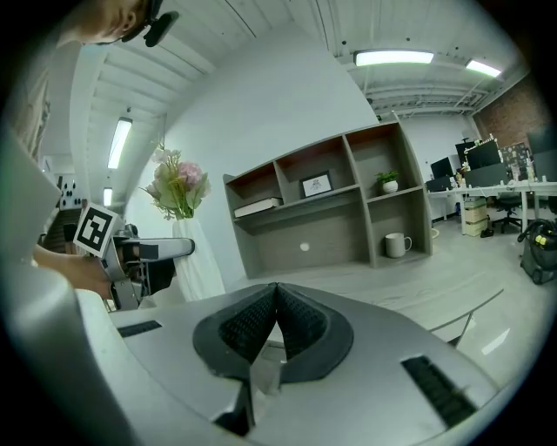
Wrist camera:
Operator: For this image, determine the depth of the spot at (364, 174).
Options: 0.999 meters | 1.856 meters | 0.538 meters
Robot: 0.538 meters
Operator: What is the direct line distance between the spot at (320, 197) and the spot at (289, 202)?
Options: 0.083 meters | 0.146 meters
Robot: 0.146 meters
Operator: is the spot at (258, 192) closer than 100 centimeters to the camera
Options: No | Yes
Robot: Yes
